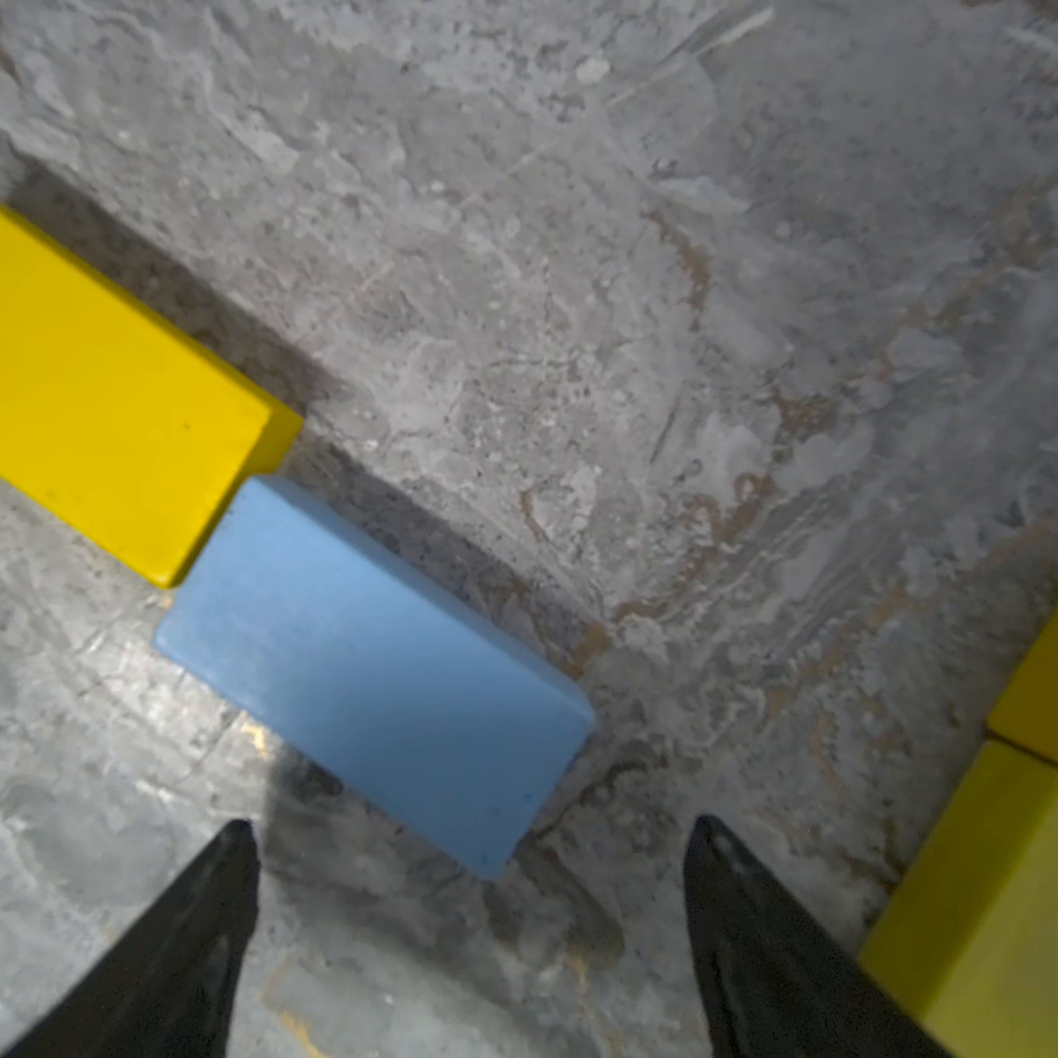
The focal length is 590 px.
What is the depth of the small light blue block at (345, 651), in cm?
8.2
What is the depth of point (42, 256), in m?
0.083
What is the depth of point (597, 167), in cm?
9.9
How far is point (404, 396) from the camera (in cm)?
9.9
